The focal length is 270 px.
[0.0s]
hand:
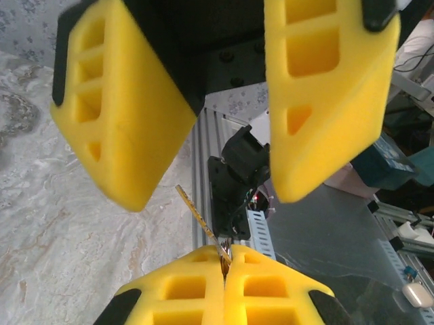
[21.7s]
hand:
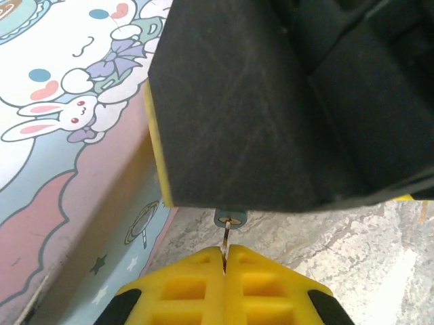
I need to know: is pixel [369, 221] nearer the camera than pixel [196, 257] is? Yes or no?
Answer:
No.
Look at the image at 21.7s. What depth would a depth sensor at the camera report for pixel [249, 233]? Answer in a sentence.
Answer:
I'd estimate 136 millimetres.
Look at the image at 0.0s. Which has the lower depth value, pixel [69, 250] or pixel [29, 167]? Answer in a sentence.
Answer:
Pixel [69, 250] sits closer.
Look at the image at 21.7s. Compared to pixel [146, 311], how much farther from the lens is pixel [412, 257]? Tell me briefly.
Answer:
72 millimetres, approximately.
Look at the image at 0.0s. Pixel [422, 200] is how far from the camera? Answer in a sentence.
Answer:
It's roughly 2043 millimetres from the lens.
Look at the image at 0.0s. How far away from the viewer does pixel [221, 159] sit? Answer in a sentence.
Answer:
I'd estimate 601 millimetres.
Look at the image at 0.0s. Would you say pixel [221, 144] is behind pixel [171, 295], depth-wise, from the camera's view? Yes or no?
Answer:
Yes.
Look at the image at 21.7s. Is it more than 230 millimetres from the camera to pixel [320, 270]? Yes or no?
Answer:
No.
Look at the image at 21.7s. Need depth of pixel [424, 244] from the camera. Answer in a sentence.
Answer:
It's roughly 131 millimetres from the lens.
